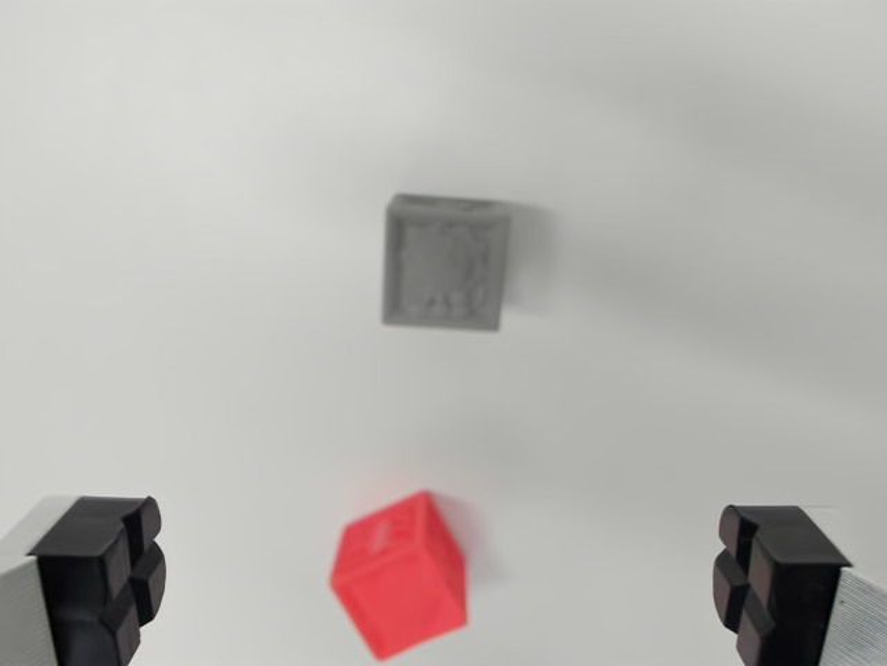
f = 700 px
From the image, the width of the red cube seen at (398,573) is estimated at 72 mm.
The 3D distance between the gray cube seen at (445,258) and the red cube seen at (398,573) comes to 163 mm.
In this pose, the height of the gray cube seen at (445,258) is 54 mm.
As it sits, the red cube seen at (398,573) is 52 mm tall.
